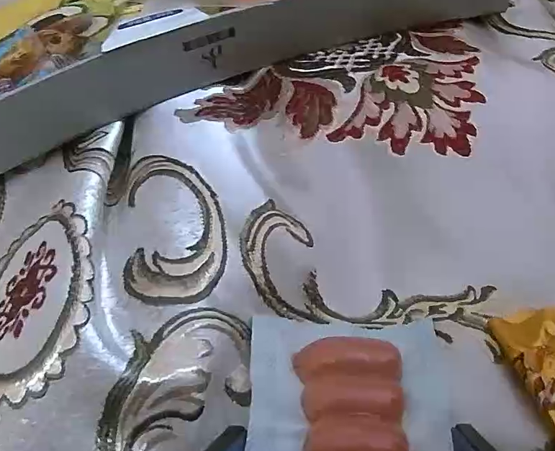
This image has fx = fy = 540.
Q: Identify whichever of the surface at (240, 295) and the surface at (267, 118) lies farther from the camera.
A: The surface at (267, 118) sits farther back.
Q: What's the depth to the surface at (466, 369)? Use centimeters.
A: Its depth is about 16.6 cm.
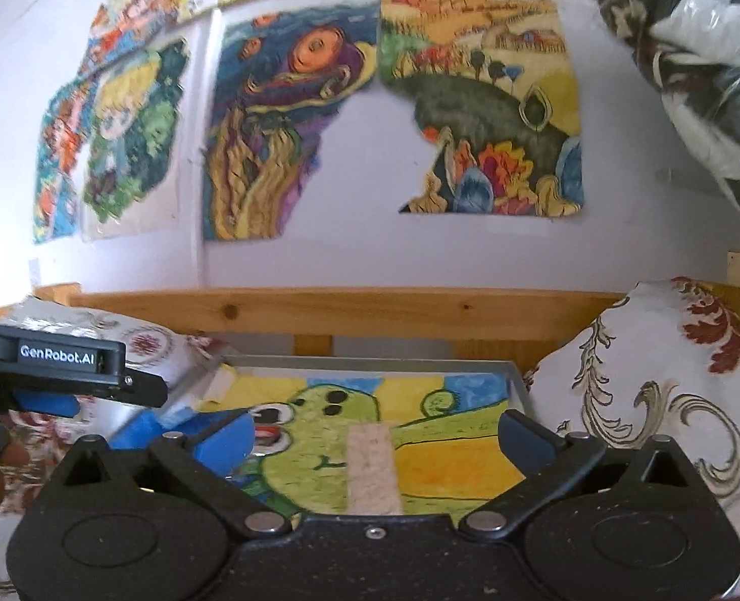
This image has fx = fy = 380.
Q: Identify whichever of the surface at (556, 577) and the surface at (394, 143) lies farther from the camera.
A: The surface at (394, 143) sits farther back.
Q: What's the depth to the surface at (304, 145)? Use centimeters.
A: Its depth is about 48.1 cm.
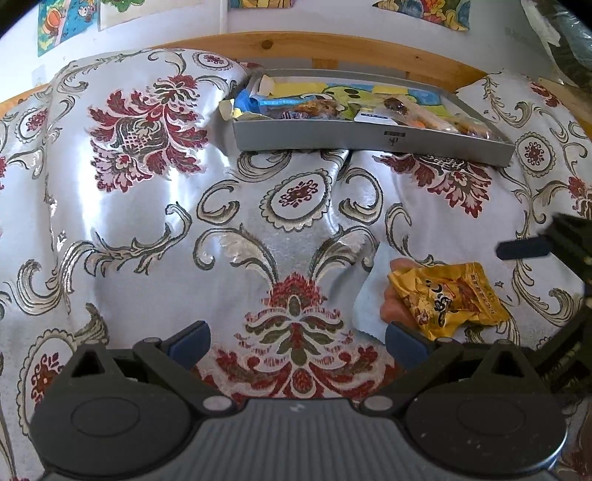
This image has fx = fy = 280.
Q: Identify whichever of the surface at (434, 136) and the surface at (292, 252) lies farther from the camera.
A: The surface at (434, 136) sits farther back.
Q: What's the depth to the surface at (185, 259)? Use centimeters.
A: Its depth is about 20.0 cm.
